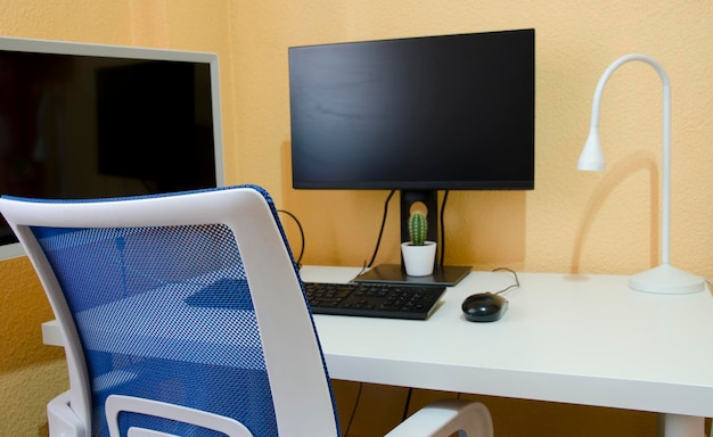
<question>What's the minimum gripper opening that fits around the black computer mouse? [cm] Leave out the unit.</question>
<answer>5</answer>
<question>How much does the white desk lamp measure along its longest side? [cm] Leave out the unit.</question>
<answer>47</answer>
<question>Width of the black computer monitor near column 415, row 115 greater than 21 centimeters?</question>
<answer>yes</answer>
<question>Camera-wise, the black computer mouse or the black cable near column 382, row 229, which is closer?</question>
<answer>black computer mouse</answer>
